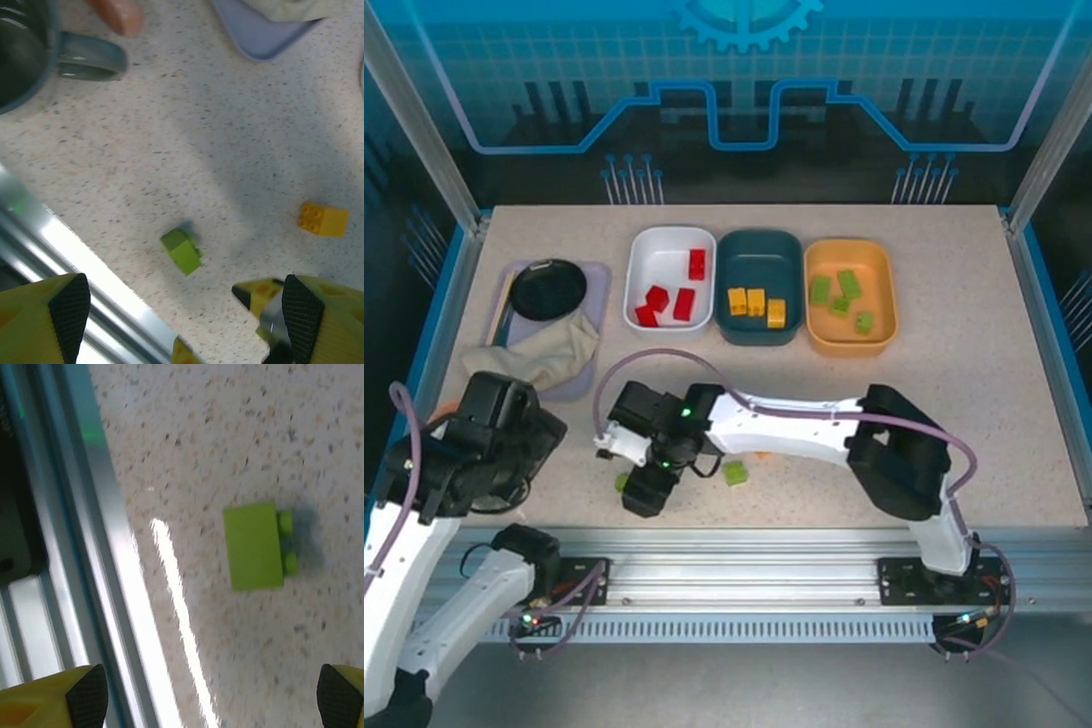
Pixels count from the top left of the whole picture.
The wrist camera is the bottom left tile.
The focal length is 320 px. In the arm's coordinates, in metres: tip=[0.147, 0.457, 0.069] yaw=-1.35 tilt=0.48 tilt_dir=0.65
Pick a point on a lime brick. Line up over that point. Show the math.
Lime brick: at (255, 546)
Spot straight below the gripper: (238, 632)
Offset right in the picture ≈ 0.011 m
Offset up in the picture ≈ 0.040 m
Picture right, in the arm's axes = (cos(yaw), sin(yaw)) = (cos(-1.35), sin(-1.35)) = (0.219, -0.976)
Picture up, in the arm's axes = (-sin(yaw), cos(yaw)) = (0.976, 0.219)
Move = offset right * picture right + offset up * picture up = 0.011 * (0.219, -0.976) + 0.040 * (0.976, 0.219) = (0.041, -0.002) m
New position = tip + move = (0.147, 0.457) + (0.041, -0.002) = (0.188, 0.455) m
Distance to move = sqrt(0.041^2 + (-0.002)^2) = 0.041 m
Lined up before moving (within 0.02 m)? 0.041 >= 0.02, so no
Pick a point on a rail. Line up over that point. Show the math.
Rail: at (100, 552)
Spot straight below the gripper: (238, 632)
Offset right in the picture ≈ -0.072 m
Offset up in the picture ≈ 0.040 m
Picture right, in the arm's axes = (cos(yaw), sin(yaw)) = (cos(-1.35), sin(-1.35)) = (0.219, -0.976)
Picture up, in the arm's axes = (-sin(yaw), cos(yaw)) = (0.976, 0.219)
Move = offset right * picture right + offset up * picture up = -0.072 * (0.219, -0.976) + 0.040 * (0.976, 0.219) = (0.023, 0.079) m
New position = tip + move = (0.147, 0.457) + (0.023, 0.079) = (0.170, 0.536) m
Distance to move = sqrt(0.023^2 + 0.079^2) = 0.082 m
Lined up before moving (within 0.02 m)? 0.082 >= 0.02, so no
